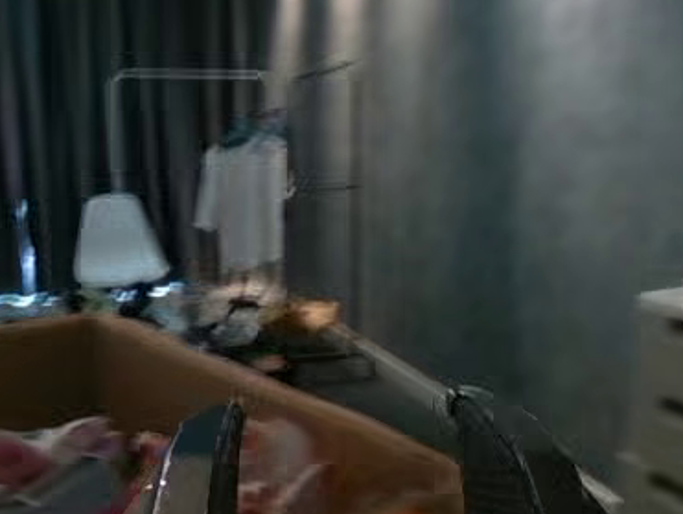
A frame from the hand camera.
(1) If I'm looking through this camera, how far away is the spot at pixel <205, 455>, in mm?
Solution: The camera is 84mm from the spot at pixel <205, 455>.
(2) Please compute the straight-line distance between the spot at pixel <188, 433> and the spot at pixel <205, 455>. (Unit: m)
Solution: Around 0.006m, point to point.
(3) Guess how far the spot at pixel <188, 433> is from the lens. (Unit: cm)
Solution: It's about 8.9cm away.
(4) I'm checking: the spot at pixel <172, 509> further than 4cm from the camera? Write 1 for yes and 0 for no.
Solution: 1
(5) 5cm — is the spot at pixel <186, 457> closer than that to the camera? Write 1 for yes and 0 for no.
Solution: 0
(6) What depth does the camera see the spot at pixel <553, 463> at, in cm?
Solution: I'd estimate 8.3cm.
